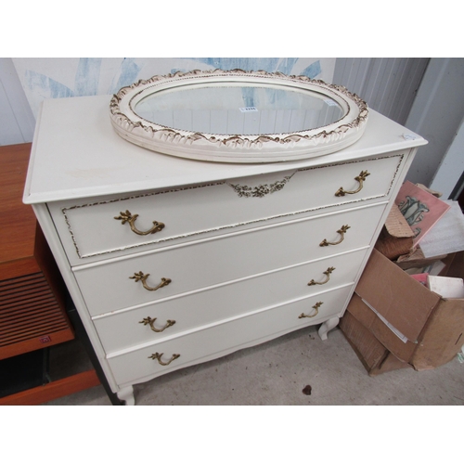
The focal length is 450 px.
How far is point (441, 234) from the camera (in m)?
1.273
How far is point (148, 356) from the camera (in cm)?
114.7
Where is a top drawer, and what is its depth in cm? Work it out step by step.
Position in the image: (215, 205)
Edges: (59, 233), (396, 172)
Size in pixels = sqrt((396 - 59)^2 + (233 - 172)^2) = 342 px
Physical size ≈ 71.3 cm
Distance from the camera = focal length * physical size / size in pixels = 450 * 71.3 / 342 = 93.8 cm
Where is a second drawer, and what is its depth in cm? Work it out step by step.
Position in the image: (222, 260)
Edges: (83, 290), (378, 221)
Size in pixels = sqrt((378 - 83)^2 + (290 - 221)^2) = 303 px
Physical size ≈ 70.2 cm
Distance from the camera = focal length * physical size / size in pixels = 450 * 70.2 / 303 = 104.3 cm
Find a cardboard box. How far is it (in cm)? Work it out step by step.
Position in the image: (367, 344)
Edges: (345, 312), (388, 371)
Size in pixels = sqrt((388 - 345)^2 + (371 - 312)^2) = 73 px
Physical size ≈ 22.9 cm
Distance from the camera = focal length * physical size / size in pixels = 450 * 22.9 / 73 = 141.2 cm
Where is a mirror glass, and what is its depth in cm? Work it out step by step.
Position in the image: (239, 109)
Edges: (135, 108), (341, 109)
Size in pixels = sqrt((341 - 135)^2 + (109 - 108)^2) = 206 px
Physical size ≈ 49.8 cm
Distance from the camera = focal length * physical size / size in pixels = 450 * 49.8 / 206 = 108.8 cm
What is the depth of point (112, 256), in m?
0.921
